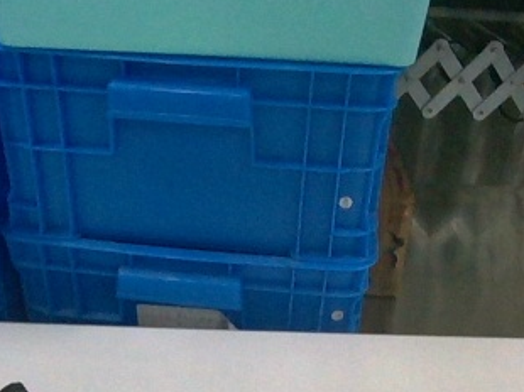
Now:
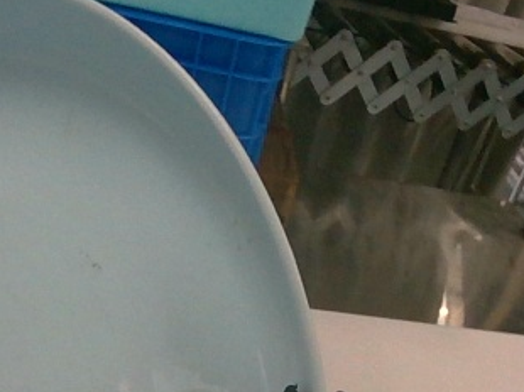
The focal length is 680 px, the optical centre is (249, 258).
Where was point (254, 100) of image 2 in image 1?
[372, 131]
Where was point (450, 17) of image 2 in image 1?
out of view
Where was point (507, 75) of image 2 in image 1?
out of view
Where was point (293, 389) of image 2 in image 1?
on the gripper
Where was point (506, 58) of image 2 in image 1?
out of view
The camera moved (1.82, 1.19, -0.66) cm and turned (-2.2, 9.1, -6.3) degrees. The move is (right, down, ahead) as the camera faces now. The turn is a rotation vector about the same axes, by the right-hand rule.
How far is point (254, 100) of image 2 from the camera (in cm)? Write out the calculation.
Match in image 1: (372, 131)
Lens distortion: small
Without the rotation = (372, 131) rotated by (2.2, -9.1, 6.3) degrees = (278, 115)
Parallax in x = 278 - 254 = 24 px
Pixels from centre = 278 - 249 = 29 px
Depth = (focal length * move right - pixels from centre * move ahead) / parallax = (680 * 1.82 - 29 * (-0.66)) / 24 = (1237.6 - (-19.14)) / 24 = 1256.74 / 24 = 52.4 cm
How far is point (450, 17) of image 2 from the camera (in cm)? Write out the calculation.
Match in image 1: out of view, so can't triangulate
Depth ≈ 161.8 cm
